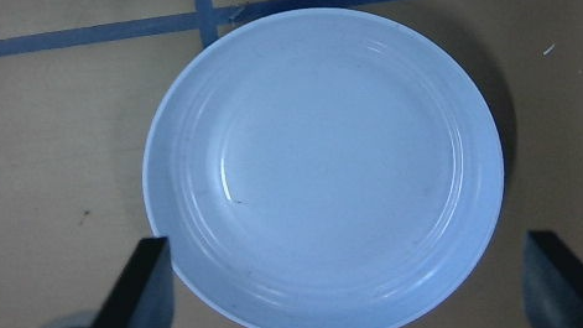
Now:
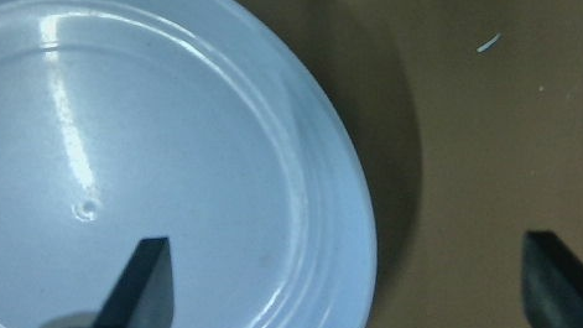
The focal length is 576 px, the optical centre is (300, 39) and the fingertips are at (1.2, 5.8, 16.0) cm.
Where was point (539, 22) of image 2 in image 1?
[574, 35]
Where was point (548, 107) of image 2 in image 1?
out of view
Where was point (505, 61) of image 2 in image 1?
[558, 58]
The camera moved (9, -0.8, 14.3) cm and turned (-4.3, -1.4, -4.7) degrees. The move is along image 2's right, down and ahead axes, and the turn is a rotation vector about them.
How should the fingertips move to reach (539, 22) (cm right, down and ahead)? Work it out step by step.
Same point in image 1: (574, 35)
Lens distortion: small
Without the rotation = (574, 35) rotated by (4.3, 1.4, 4.7) degrees = (593, 15)
Shift in x = 593 − 539 = 54 px
Pixels from centre = 593 − 300 = 293 px
Depth = (focal length × move right − pixels from centre × move ahead) ÷ shift = (576 × 9 − 293 × 14.3) ÷ 54 = (5184 − 4189.9) ÷ 54 = 994.1 ÷ 54 = 18.4 cm
Right of the camera = (x − centre x) × depth ÷ focal length = (539 − 300) × 18.4 ÷ 576 = 7.6 cm
Down from the camera = (y − centre y) × depth ÷ focal length = (22 − 39) × 18.4 ÷ 576 = -0.5 cm
Offset = (right, down, depth) − fingertips = (7.6, -0.5, 18.4) − (1.2, 5.8, 16.0) = (6.4, -6.3, 2.4) cm
If I closed now, would that point be between the fingertips? no
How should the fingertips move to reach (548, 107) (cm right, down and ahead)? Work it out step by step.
Same point in image 1: out of view, so can't triangulate
Depth ≈ 18.4 cm
Right of the camera = (x − centre x) × depth ÷ focal length = (548 − 300) × 18.4 ÷ 576 = 7.9 cm
Down from the camera = (y − centre y) × depth ÷ focal length = (107 − 39) × 18.4 ÷ 576 = 2.2 cm
Offset = (right, down, depth) − fingertips = (7.9, 2.2, 18.4) − (1.2, 5.8, 16.0) = (6.7, -3.6, 2.4) cm
If I closed now, would that point be between the fingertips? no
